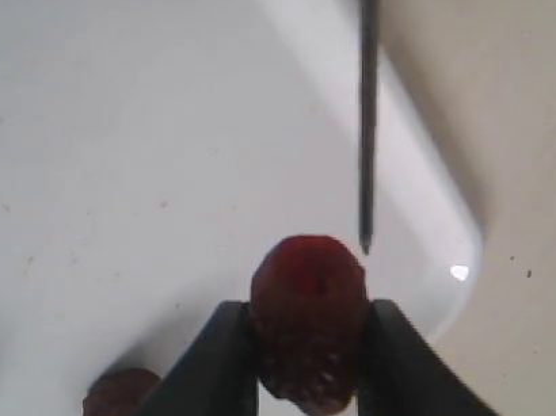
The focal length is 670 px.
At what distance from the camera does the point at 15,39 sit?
0.451 feet

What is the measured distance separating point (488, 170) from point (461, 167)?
0.051 ft

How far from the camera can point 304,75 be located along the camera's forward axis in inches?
7.06

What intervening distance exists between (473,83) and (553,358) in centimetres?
19.2

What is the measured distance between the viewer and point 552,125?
0.839 feet

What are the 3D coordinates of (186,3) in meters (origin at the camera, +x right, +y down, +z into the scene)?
(-0.021, -0.047, 0.153)

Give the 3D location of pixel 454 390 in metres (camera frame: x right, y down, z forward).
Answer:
(0.023, 0.023, 0.087)

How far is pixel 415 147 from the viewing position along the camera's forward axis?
20.5 cm

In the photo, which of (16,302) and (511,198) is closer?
(16,302)

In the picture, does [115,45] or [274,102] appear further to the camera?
[274,102]

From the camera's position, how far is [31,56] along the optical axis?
14.0cm

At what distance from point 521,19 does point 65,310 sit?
16.8 centimetres

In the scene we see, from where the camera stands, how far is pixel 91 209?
0.164m

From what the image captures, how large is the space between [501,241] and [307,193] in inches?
4.44

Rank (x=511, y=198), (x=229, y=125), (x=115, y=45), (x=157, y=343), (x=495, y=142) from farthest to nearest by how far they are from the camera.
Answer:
(x=511, y=198) → (x=495, y=142) → (x=157, y=343) → (x=229, y=125) → (x=115, y=45)

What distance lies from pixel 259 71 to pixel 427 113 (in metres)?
0.069

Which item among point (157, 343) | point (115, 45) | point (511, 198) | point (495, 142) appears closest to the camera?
point (115, 45)

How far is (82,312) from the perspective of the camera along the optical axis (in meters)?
0.176

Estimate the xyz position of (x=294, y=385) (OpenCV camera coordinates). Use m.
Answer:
(0.003, 0.029, 0.111)

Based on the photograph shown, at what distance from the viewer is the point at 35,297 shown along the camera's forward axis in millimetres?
167

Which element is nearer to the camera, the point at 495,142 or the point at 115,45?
the point at 115,45

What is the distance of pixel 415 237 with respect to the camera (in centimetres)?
23.8
